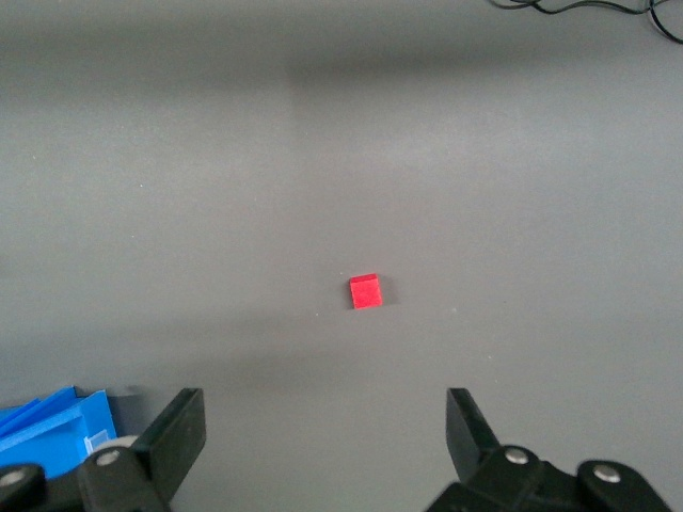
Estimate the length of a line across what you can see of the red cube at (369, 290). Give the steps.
Physical span ≈ 3.9 cm
Endpoints: (351, 294), (380, 289)
Span in pixels = √((380 − 351)² + (294 − 289)²) = 29 px
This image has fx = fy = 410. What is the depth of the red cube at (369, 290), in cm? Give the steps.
Depth = focal length × physical span / span in pixels = 410 × 3.9 / 29 = 55.1 cm
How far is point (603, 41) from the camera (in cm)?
51.4
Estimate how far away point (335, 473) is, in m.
0.613
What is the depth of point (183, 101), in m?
0.534
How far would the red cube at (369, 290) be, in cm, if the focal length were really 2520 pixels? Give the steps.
Depth = focal length × physical span / span in pixels = 2520 × 3.9 / 29 = 338.9 cm
